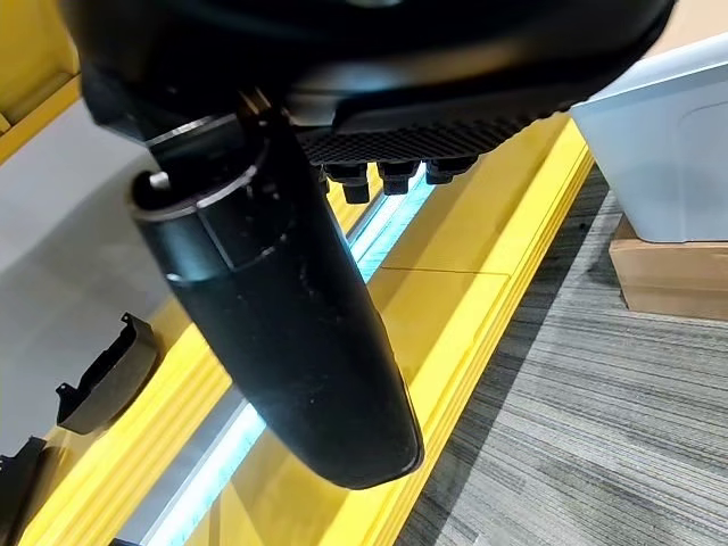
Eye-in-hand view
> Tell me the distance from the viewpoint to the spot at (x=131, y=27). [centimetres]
3.9 centimetres.
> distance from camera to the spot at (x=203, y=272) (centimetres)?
5.4 centimetres.
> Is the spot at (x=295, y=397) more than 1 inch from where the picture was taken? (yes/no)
Yes.
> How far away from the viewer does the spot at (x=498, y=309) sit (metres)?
0.525 metres.
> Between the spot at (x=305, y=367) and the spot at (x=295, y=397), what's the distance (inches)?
0.3 inches.
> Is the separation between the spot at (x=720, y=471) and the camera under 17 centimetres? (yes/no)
No.
